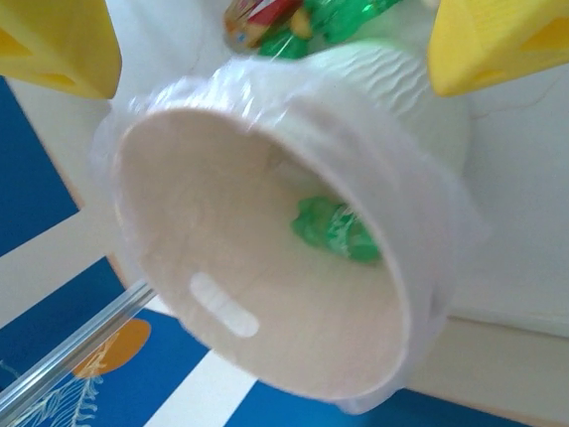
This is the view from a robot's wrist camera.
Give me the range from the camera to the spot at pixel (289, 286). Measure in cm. 43.5 cm
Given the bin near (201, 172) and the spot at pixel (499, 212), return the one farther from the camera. the spot at pixel (499, 212)
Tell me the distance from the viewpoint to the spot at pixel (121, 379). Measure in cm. 68.5 cm
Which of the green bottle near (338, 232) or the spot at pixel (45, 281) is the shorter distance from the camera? the green bottle near (338, 232)
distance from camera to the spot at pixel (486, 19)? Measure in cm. 7.2 cm
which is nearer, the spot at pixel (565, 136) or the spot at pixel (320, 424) the spot at pixel (565, 136)
